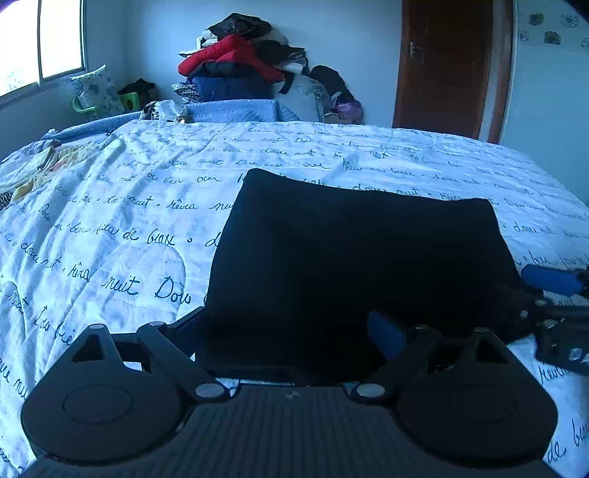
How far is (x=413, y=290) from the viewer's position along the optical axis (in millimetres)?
190

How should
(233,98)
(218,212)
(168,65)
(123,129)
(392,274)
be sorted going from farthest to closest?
(168,65)
(233,98)
(123,129)
(218,212)
(392,274)

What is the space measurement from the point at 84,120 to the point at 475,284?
2.57 m

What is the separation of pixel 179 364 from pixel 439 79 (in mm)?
2594

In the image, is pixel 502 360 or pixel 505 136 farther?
pixel 505 136

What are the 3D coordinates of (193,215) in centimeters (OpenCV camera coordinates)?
(-11.4, -3.9, 29.8)

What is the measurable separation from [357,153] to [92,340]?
1.497ft

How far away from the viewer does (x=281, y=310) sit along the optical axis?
0.603ft

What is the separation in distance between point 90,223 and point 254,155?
27.9 centimetres

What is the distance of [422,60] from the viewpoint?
5.657 ft

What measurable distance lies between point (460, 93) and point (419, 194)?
2.30m

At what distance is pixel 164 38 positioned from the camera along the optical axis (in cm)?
187.9

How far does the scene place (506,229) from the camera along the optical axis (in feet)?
0.90

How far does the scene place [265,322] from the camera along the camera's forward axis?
7.02 inches

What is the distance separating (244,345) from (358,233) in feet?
0.42

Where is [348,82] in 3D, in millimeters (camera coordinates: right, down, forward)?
(486, -1482, 2077)

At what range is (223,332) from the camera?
0.572 ft

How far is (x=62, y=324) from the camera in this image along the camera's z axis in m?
0.17

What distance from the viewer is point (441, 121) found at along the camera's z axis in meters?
2.00

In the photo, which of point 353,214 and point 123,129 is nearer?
point 353,214

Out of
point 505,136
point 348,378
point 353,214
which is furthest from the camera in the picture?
point 505,136

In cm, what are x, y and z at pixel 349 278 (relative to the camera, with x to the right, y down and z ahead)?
(4.0, 2.1, 19.8)

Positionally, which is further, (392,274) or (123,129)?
(123,129)
